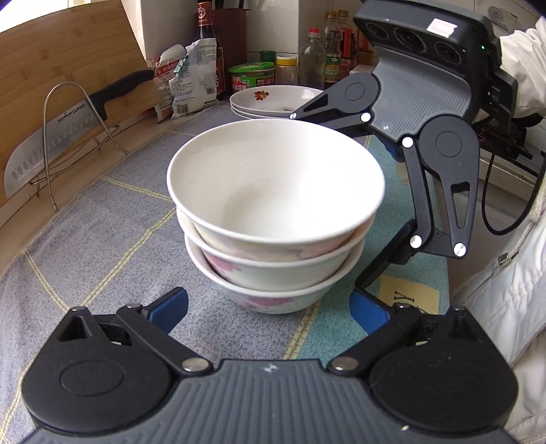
> Need to know if the bag at (191, 79) is further from the camera than the cleaver at (68, 136). (Y/N)
Y
> In this photo, does the point at (224, 287) lie less than 210 mm from the point the shot was taken from? (Y/N)
Y
> If I'm looking through this camera, how far away is the point at (166, 315), in millimeters?
107 mm
> As seen in the photo, which lies farther from the camera: the point at (330, 300) or the point at (269, 47)?
the point at (269, 47)
> Looking from the camera, how much further away is the point at (386, 235) than the point at (313, 219), in millimeters?
53 mm
> Is the point at (190, 360) less than 100 mm from the camera? (Y/N)
Y
